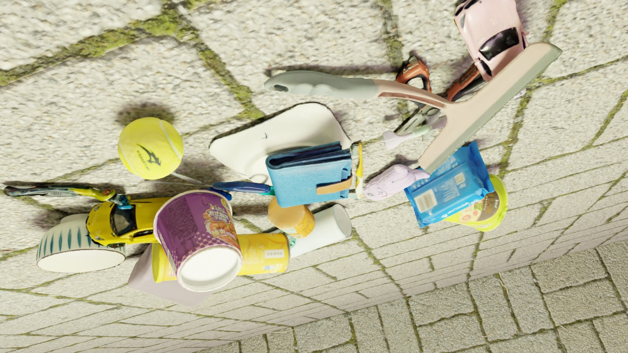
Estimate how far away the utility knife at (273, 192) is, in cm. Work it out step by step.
Edges: (259, 194), (347, 196)
Actual span parallel to the image plane ≈ 14.8 cm
Span in the image = √((347 - 259)² + (196 - 194)²) = 88 px
Focal length ≈ 450 px
Depth = focal length × actual span / span in the image = 450 × 14.8 / 88 = 75.7 cm
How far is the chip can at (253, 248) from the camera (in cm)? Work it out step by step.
Edges: (151, 262), (289, 250)
Actual span parallel to the image plane ≈ 22.2 cm
Span in the image = √((289 - 151)² + (262 - 250)²) = 139 px
Depth = focal length × actual span / span in the image = 450 × 22.2 / 139 = 71.9 cm
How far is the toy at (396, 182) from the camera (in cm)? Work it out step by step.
Edges: (367, 197), (423, 169)
Actual span parallel to the image plane ≈ 10.5 cm
Span in the image = √((423 - 367)² + (197 - 169)²) = 63 px
Depth = focal length × actual span / span in the image = 450 × 10.5 / 63 = 75.0 cm
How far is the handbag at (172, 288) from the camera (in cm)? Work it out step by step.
Edges: (139, 258), (199, 303)
Actual span parallel to the image plane ≈ 13.9 cm
Span in the image = √((199 - 139)² + (303 - 258)²) = 75 px
Depth = focal length × actual span / span in the image = 450 × 13.9 / 75 = 83.4 cm
